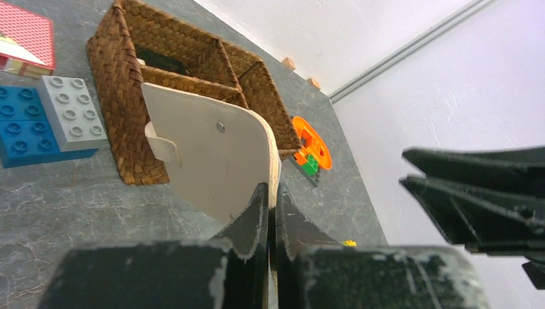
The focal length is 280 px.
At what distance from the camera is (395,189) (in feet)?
2.698

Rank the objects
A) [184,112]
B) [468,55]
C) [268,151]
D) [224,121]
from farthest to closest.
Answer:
[468,55]
[184,112]
[224,121]
[268,151]

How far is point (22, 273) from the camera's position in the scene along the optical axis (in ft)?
0.646

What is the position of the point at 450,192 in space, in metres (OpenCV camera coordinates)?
(0.131, 0.028, 0.208)

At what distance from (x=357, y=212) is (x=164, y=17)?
1.973 ft

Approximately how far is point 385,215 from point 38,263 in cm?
80.0

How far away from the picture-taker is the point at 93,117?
24.5 centimetres

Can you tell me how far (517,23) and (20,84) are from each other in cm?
102.3

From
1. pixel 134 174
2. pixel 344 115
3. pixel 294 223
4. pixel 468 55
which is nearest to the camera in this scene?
pixel 294 223

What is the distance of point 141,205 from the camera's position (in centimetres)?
28.5

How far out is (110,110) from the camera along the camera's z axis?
0.944ft

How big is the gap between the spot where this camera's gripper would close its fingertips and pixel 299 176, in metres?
0.420

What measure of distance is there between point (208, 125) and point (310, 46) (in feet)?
2.301

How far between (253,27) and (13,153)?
1.955 feet

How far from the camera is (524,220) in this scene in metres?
0.190

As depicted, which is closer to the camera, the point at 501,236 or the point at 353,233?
the point at 501,236

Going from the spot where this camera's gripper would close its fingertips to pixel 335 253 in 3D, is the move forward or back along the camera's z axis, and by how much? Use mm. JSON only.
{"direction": "back", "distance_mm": 116}

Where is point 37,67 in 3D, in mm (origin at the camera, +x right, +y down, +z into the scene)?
(-219, -80, 251)

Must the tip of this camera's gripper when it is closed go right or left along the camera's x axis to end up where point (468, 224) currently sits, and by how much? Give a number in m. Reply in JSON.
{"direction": "right", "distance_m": 0.157}

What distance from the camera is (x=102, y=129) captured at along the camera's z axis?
246mm

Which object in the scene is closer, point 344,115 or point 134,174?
point 134,174

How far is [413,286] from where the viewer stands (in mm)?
30

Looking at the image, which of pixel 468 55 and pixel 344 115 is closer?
pixel 468 55

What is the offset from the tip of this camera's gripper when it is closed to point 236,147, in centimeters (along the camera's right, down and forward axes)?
(-2.1, -2.3, 1.1)

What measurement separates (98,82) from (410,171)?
0.784m

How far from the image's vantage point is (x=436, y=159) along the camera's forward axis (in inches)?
9.07

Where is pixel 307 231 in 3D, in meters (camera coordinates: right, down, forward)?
(0.009, 0.023, 0.083)
